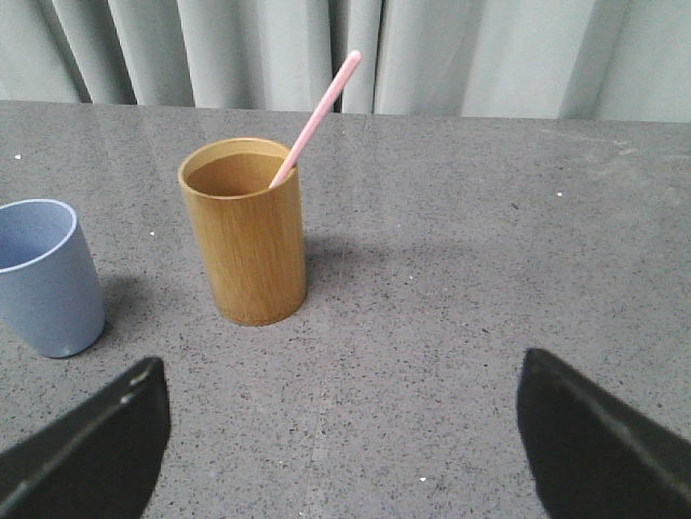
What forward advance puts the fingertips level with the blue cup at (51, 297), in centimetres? 22.7 centimetres
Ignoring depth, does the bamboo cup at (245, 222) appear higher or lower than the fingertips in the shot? Higher
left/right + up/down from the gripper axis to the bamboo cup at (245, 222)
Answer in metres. Left by 0.069 metres and down by 0.038 metres
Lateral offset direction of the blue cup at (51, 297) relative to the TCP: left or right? Left
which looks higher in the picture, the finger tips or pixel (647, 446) The finger tips
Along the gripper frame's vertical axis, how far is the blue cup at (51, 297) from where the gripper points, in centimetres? Down by 8.8 centimetres
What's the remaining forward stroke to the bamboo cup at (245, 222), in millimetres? 239 millimetres
